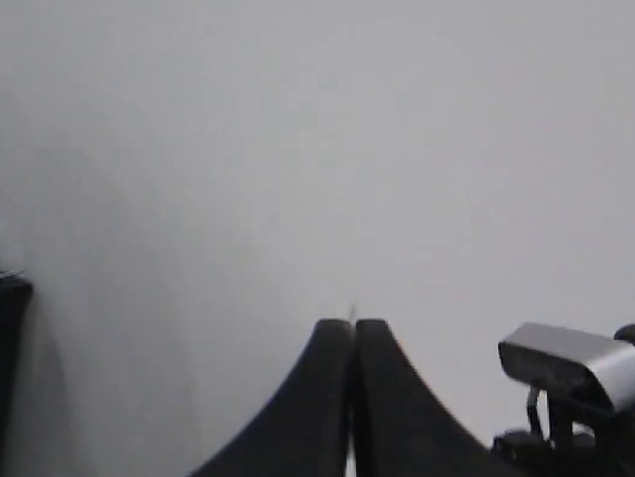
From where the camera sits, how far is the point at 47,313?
2.163 ft

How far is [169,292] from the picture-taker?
0.617 meters

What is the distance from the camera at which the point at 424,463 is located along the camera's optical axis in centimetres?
7.1

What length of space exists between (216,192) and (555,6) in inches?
14.43

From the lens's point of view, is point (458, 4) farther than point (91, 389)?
No

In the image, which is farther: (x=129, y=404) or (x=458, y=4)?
(x=129, y=404)

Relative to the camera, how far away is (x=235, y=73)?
57.5 centimetres

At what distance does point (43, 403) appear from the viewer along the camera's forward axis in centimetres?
67.5

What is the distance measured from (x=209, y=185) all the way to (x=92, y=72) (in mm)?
172

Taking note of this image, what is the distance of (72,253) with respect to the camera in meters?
0.642

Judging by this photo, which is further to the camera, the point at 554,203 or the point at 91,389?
the point at 91,389

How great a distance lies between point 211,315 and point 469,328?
0.257m

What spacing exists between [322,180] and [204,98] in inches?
5.68

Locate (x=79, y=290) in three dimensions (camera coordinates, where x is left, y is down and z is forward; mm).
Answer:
(253, 54, 646)

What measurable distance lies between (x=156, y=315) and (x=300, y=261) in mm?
164

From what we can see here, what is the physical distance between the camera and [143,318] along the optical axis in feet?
2.064

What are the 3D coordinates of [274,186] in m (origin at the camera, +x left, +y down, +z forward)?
(0.043, -0.052, 0.582)

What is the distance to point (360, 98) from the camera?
560 millimetres

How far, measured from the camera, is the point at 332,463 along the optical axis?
0.073m

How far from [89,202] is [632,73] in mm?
548

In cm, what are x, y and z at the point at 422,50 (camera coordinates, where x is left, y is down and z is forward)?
(-9.9, -17.8, 54.5)
